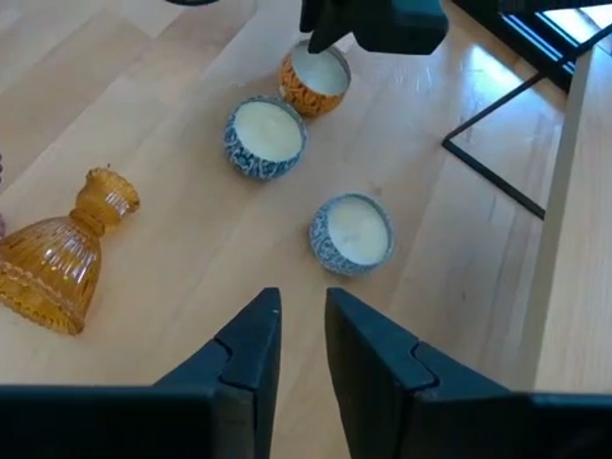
Q1. What sign is the amber's horizontal offset from centre if leftward counts as positive, positive or negative?
[1] negative
[2] positive
A1. 2

Q2. Which edge of the amber, right or left as the camera sees it, should a person grab to hold it at the end nearest the gripper?
[1] right
[2] left
A2. 1

